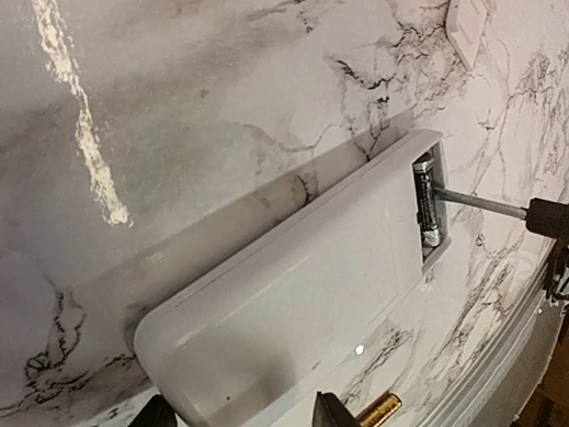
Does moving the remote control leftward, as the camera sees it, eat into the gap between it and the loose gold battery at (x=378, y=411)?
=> no
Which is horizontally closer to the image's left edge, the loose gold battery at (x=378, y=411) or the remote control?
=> the remote control
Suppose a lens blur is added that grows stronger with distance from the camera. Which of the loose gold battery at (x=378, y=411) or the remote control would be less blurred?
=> the remote control
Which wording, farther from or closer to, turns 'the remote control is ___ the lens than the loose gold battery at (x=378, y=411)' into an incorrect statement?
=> farther from
